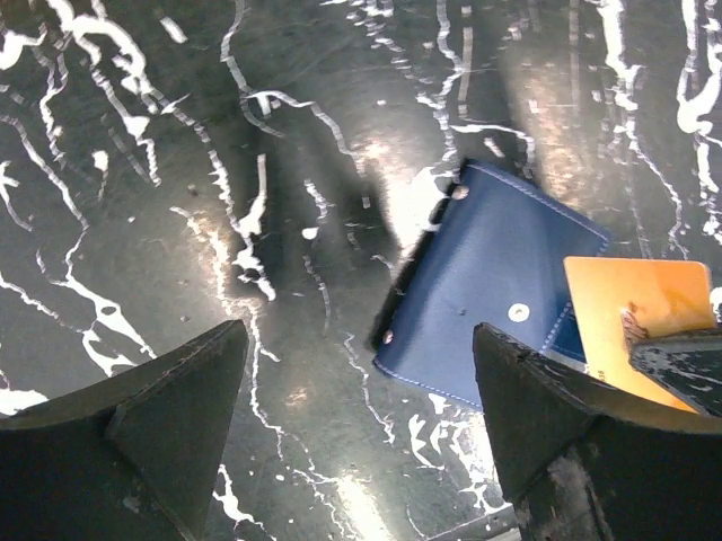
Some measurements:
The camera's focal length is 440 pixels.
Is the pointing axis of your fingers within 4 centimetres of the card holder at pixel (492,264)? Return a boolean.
False
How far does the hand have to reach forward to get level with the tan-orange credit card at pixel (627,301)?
Around 19 millimetres forward.
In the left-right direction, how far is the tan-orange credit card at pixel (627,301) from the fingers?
Just about 104 millimetres right.
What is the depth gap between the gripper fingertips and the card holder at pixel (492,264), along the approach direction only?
48 millimetres more.
